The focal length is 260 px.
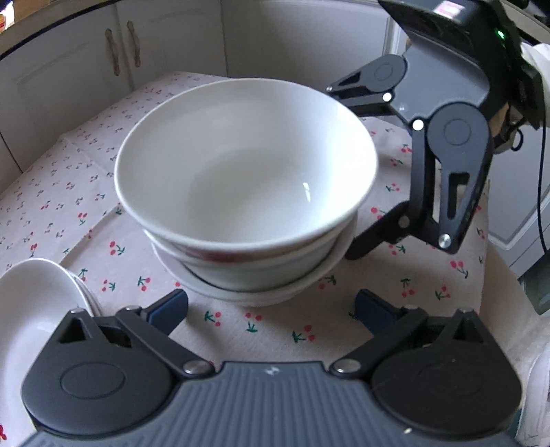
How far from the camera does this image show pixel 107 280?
0.169 metres

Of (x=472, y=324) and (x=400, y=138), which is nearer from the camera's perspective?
(x=472, y=324)

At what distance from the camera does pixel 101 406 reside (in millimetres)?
36

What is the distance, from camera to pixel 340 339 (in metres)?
0.142

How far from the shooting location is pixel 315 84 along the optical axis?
0.701 metres

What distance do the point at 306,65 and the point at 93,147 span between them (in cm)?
65.4

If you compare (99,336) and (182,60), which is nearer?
(99,336)

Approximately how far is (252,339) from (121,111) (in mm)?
426

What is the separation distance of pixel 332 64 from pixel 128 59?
1.860 feet

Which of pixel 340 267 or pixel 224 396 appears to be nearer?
pixel 224 396

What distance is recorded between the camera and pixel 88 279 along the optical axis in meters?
0.168

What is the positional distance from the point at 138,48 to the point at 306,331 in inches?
28.40

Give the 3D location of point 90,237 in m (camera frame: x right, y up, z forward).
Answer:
(-0.169, -0.006, 0.194)

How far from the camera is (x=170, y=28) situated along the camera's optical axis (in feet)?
1.650

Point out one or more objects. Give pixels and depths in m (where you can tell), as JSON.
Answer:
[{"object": "cherry-print tablecloth", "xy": [275, 327], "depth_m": 0.149}, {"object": "dark appliance", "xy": [529, 285]}]

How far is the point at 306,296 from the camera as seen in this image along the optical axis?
160 millimetres

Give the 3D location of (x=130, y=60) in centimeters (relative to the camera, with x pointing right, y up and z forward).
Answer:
(-36.7, 44.1, 47.3)

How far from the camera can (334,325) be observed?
0.485 feet
